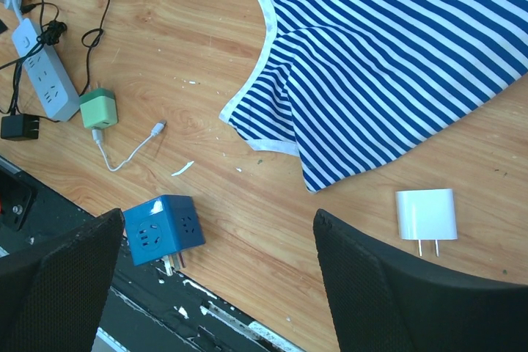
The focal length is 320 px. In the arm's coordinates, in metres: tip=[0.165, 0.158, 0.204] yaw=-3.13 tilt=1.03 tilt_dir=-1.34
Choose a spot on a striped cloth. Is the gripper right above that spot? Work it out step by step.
Striped cloth: at (376, 69)
Going straight down, the gripper lands at: (290, 214)
Gap right in the picture: about 0.089 m
Gap up in the picture: about 0.134 m
Picture right, in the arm's axes = (cos(yaw), sin(yaw)) = (cos(-3.13), sin(-3.13)) = (-1.000, -0.012)
Picture up, in the arm's axes = (-sin(yaw), cos(yaw)) = (0.012, -1.000)
Move = gap right * picture right + gap up * picture up = 0.089 * (-1.000, -0.012) + 0.134 * (0.012, -1.000) = (-0.087, -0.135) m
Goal = tip + move = (0.165, 0.158) + (-0.087, -0.135) = (0.078, 0.023) m
Length of the move = sqrt((-0.087)^2 + (-0.135)^2) = 0.161 m
Lined up (within 0.02 m)? 0.161 >= 0.02, so no
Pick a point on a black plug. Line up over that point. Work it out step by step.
Black plug: at (18, 125)
Going straight down, the gripper lands at: (290, 214)
Gap right in the picture: about -0.389 m
Gap up in the picture: about 0.130 m
Picture right, in the arm's axes = (cos(yaw), sin(yaw)) = (cos(-3.13), sin(-3.13)) = (-1.000, -0.012)
Picture up, in the arm's axes = (-sin(yaw), cos(yaw)) = (0.012, -1.000)
Move = gap right * picture right + gap up * picture up = -0.389 * (-1.000, -0.012) + 0.130 * (0.012, -1.000) = (0.391, -0.125) m
Goal = tip + move = (0.165, 0.158) + (0.391, -0.125) = (0.556, 0.033) m
Length of the move = sqrt(0.391^2 + (-0.125)^2) = 0.410 m
Lined up before the move (within 0.02 m)? 0.410 >= 0.02, so no
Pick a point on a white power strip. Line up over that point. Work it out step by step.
White power strip: at (48, 76)
Going straight down, the gripper lands at: (290, 214)
Gap right in the picture: about -0.325 m
Gap up in the picture: about 0.190 m
Picture right, in the arm's axes = (cos(yaw), sin(yaw)) = (cos(-3.13), sin(-3.13)) = (-1.000, -0.012)
Picture up, in the arm's axes = (-sin(yaw), cos(yaw)) = (0.012, -1.000)
Move = gap right * picture right + gap up * picture up = -0.325 * (-1.000, -0.012) + 0.190 * (0.012, -1.000) = (0.327, -0.186) m
Goal = tip + move = (0.165, 0.158) + (0.327, -0.186) = (0.492, -0.028) m
Length of the move = sqrt(0.327^2 + (-0.186)^2) = 0.376 m
Lined up before the move (within 0.02 m)? 0.376 >= 0.02, so no
